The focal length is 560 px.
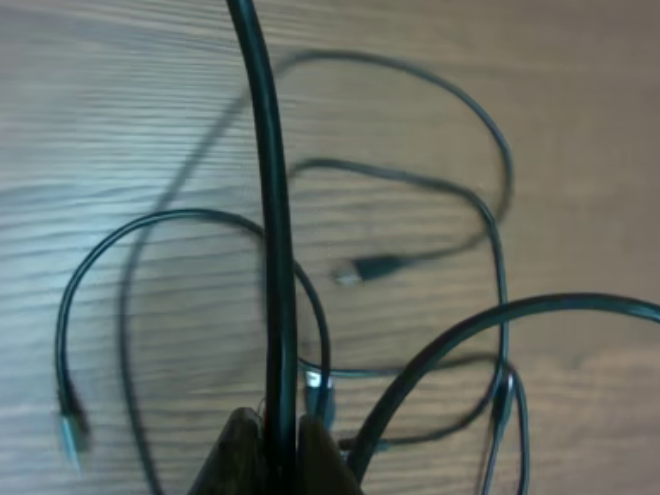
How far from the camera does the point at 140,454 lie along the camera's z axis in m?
0.309

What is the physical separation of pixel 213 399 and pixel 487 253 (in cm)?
20.2

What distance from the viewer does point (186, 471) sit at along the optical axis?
31.8cm

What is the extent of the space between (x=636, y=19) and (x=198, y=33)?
0.328 m

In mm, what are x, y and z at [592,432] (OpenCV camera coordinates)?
(185, 131, 409)

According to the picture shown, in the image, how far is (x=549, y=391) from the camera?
39.8 centimetres

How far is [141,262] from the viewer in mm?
311

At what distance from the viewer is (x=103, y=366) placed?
30.4 cm

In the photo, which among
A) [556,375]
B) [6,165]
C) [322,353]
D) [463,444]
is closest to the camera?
[6,165]

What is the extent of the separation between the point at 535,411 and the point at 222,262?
0.239 meters

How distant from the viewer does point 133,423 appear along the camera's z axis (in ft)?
1.012

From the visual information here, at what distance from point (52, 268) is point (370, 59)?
0.756 ft

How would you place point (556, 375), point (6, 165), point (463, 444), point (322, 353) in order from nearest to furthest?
1. point (6, 165)
2. point (322, 353)
3. point (463, 444)
4. point (556, 375)

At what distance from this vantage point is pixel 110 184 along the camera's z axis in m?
0.306

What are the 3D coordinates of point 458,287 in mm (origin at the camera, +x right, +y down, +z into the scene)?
(84, 26, 376)

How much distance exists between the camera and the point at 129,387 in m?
0.308

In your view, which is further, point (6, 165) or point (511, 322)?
point (511, 322)

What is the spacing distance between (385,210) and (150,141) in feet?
0.495

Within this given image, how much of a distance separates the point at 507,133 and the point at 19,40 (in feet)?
1.018

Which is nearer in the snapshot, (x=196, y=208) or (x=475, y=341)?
(x=196, y=208)

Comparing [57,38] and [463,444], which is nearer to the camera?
[57,38]

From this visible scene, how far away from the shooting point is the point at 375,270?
14.04 inches

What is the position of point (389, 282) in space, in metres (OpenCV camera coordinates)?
(0.037, 0.022, 0.360)
